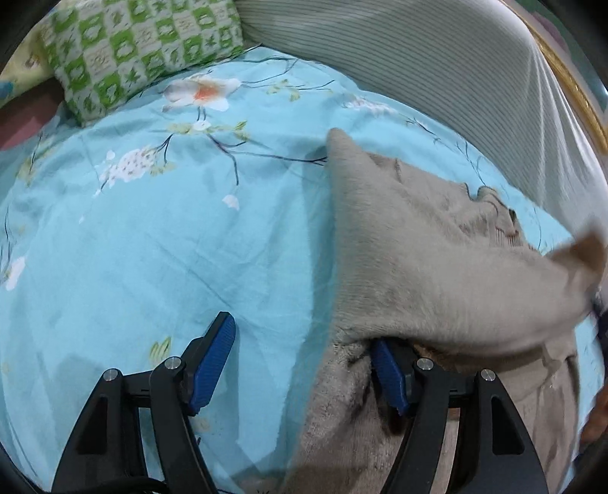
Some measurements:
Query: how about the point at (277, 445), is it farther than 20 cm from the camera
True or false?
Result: False
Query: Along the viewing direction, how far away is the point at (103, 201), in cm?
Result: Approx. 13.2 cm
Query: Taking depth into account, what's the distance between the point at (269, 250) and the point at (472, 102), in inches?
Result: Approx. 15.1 in
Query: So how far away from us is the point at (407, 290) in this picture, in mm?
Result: Approx. 99 mm
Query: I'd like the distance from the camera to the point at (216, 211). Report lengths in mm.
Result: Approx. 156 mm
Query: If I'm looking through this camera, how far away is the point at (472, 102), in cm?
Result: Approx. 23.5 cm
